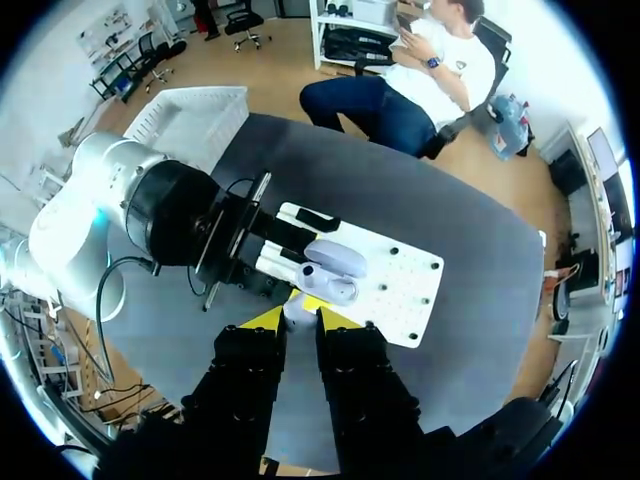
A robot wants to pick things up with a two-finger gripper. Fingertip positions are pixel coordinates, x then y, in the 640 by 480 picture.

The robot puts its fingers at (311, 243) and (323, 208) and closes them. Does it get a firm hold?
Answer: Yes

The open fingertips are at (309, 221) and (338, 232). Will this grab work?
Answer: No

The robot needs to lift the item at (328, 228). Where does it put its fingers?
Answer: [[312, 237], [322, 213]]

